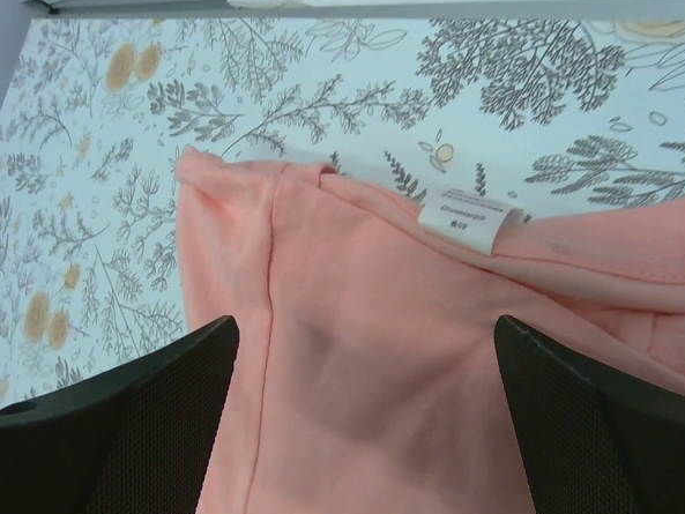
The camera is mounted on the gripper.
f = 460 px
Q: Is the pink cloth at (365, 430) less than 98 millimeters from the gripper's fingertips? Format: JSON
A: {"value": true}
